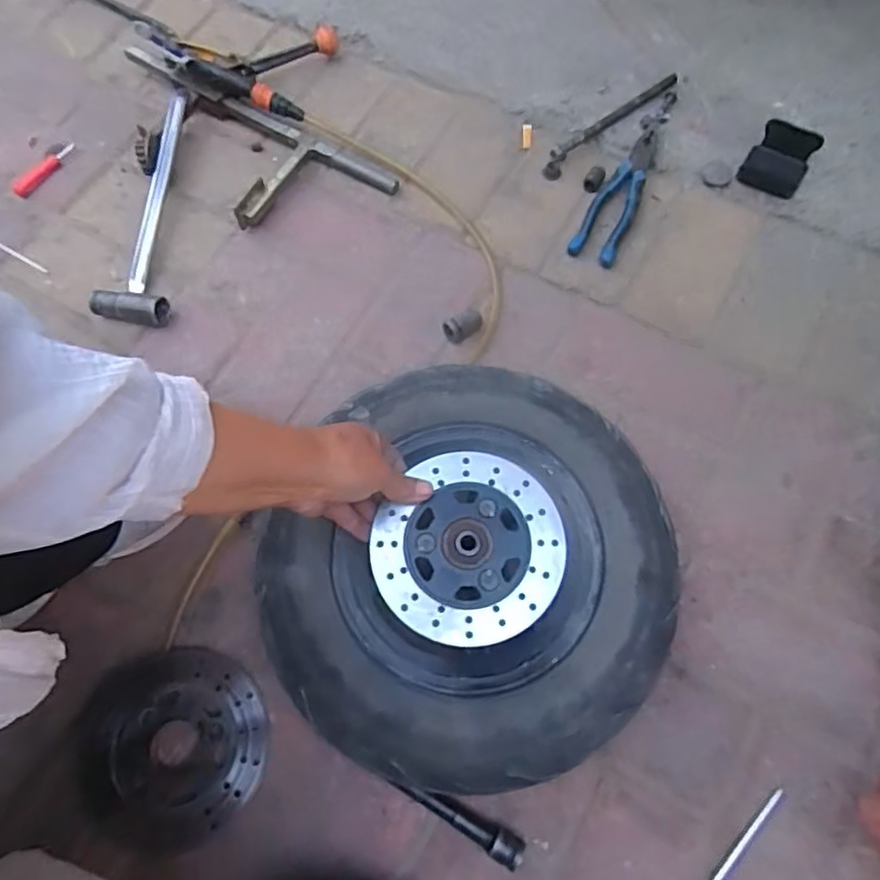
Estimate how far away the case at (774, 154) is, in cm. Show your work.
Opposite edges: (797, 126), (760, 191)
Real size parallel to the image plane ≈ 8.8 cm
Size in pixels = sqrt((797 - 760)^2 + (191 - 126)^2) = 75 px
Focal length ≈ 610 px
Depth = focal length * real size / size in pixels = 610 * 8.8 / 75 = 71.6 cm
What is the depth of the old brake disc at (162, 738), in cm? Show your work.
Opposite edges: (177, 646), (176, 853)
Real size parallel to the image plane ≈ 17.6 cm
Size in pixels = sqrt((177 - 176)^2 + (853 - 646)^2) = 207 px
Depth = focal length * real size / size in pixels = 610 * 17.6 / 207 = 51.9 cm
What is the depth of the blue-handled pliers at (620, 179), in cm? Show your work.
Opposite edges: (656, 132), (598, 258)
Real size parallel to the image plane ≈ 16.3 cm
Size in pixels = sqrt((656 - 598)^2 + (258 - 132)^2) = 139 px
Depth = focal length * real size / size in pixels = 610 * 16.3 / 139 = 71.5 cm
